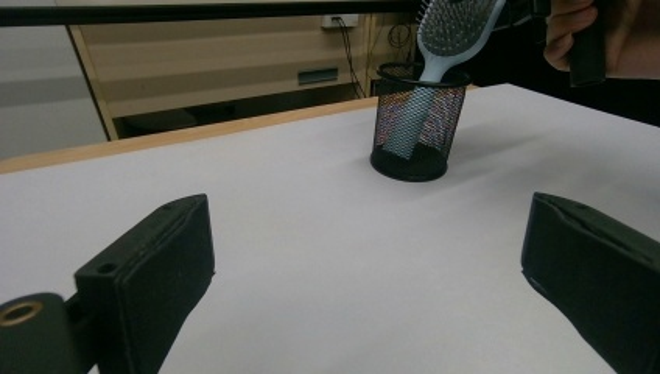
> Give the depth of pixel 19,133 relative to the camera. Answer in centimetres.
109.0cm
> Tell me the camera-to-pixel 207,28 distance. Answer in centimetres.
125.6cm
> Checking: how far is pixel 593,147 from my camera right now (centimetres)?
41.4cm
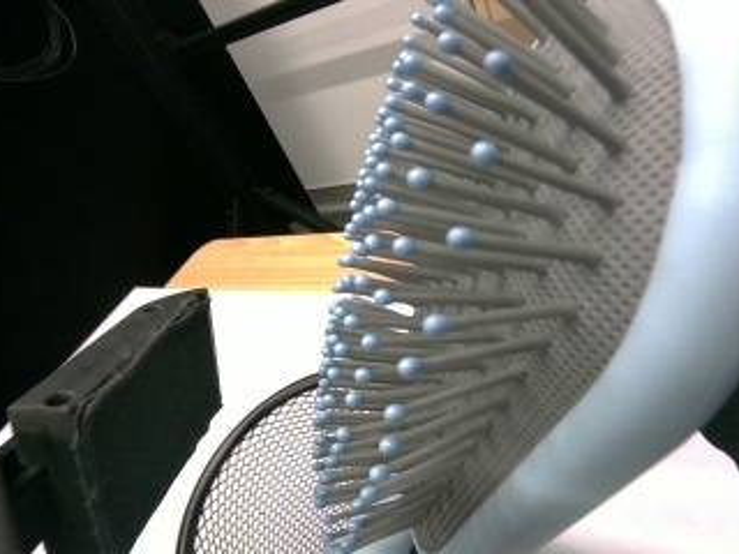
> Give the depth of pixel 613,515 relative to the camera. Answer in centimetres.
19.2cm
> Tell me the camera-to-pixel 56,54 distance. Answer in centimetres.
119.2cm
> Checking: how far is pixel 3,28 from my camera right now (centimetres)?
112.7cm
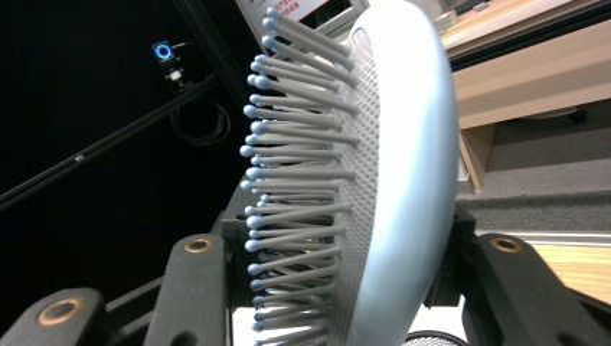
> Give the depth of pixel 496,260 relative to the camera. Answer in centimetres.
6.9cm
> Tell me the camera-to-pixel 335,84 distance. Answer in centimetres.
8.4cm
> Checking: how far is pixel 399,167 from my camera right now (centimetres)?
6.0cm
